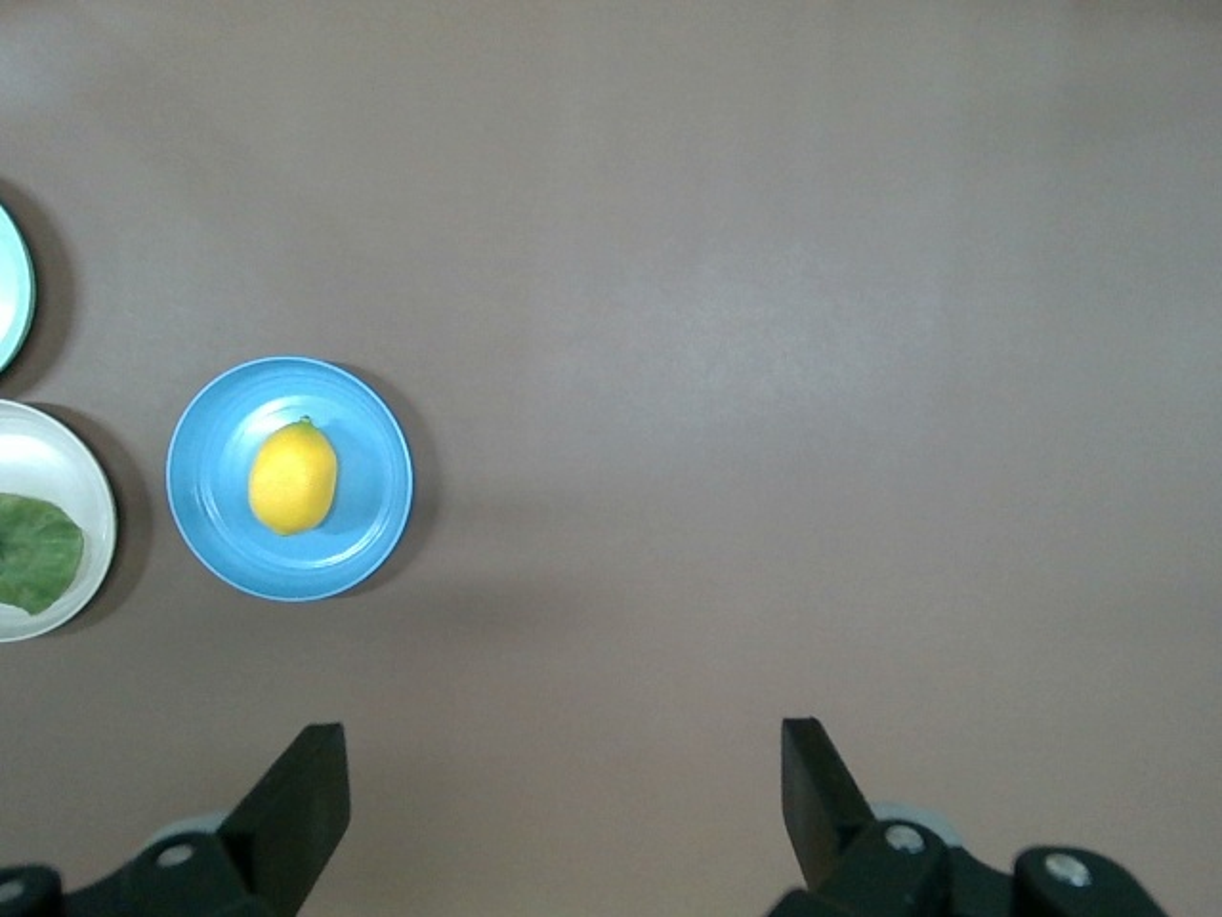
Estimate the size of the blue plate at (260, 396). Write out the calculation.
Real size ~ 20.4 cm
Opposite edges: (167, 479), (413, 479)
Size in the image = 413 - 167 = 246 px
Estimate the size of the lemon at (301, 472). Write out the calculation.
Real size ~ 7.8 cm
Opposite edges: (257, 517), (330, 444)
Size in the image = sqrt((330 - 257)**2 + (517 - 444)**2) = 103 px
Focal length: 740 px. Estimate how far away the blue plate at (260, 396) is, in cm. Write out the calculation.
Distance from the camera = focal length * real size / size in the image = 740 * 20.4 / 246 = 61.4 cm
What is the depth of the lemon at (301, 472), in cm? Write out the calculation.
Distance from the camera = focal length * real size / size in the image = 740 * 7.8 / 103 = 56.0 cm
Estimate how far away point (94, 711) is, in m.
0.64
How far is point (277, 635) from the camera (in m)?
0.63
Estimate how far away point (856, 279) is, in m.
0.61
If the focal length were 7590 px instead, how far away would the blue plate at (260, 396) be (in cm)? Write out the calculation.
Distance from the camera = focal length * real size / size in the image = 7590 * 20.4 / 246 = 629.4 cm
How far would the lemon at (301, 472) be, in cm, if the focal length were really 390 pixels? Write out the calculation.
Distance from the camera = focal length * real size / size in the image = 390 * 7.8 / 103 = 29.5 cm
